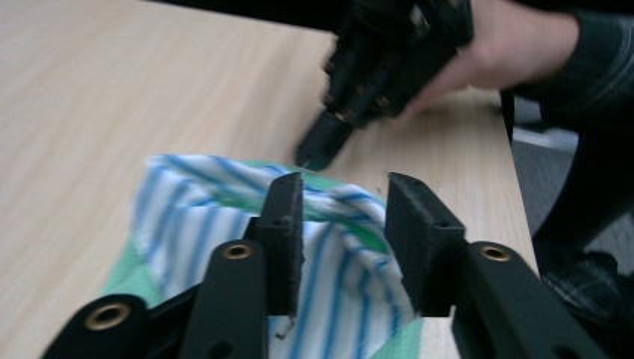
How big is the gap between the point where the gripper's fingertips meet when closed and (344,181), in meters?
0.128

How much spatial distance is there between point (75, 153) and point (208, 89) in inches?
4.57

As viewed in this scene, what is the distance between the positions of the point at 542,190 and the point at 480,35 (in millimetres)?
1073

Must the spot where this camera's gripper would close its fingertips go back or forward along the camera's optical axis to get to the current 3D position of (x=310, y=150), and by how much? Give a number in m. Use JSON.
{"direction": "forward", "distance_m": 0.095}

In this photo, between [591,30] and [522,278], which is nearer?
[522,278]

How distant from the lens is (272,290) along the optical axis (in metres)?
0.077

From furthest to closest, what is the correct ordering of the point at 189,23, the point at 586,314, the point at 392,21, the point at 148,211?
1. the point at 189,23
2. the point at 586,314
3. the point at 148,211
4. the point at 392,21

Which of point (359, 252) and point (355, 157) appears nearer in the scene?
point (359, 252)

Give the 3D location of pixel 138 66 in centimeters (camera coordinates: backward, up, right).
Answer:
(-30.5, 10.7, -16.9)

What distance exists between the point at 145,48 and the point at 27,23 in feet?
0.426

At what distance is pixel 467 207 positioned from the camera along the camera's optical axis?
0.235 m

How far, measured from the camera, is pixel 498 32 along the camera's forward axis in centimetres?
20.6

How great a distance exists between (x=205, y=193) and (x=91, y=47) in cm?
23.2

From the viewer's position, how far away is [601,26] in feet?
0.734

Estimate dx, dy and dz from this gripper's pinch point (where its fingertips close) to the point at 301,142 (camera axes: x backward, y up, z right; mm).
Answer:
(-99, 32, -20)

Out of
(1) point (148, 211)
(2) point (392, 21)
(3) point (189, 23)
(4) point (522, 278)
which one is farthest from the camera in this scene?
(3) point (189, 23)

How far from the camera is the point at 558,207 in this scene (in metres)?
0.390

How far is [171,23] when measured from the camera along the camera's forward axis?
0.353m

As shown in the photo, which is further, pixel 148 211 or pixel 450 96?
pixel 450 96

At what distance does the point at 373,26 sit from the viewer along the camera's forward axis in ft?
0.610

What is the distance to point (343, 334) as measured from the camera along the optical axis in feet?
0.575

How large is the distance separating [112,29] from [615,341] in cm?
53.0

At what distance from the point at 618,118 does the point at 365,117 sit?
0.221 m

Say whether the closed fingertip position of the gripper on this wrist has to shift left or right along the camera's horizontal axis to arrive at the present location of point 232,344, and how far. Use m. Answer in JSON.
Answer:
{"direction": "left", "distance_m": 0.022}

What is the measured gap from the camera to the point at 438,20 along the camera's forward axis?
17.4 cm

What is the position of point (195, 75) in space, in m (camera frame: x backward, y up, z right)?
(-0.303, 0.098, -0.114)

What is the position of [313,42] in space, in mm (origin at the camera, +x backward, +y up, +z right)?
(-350, 148, -4)
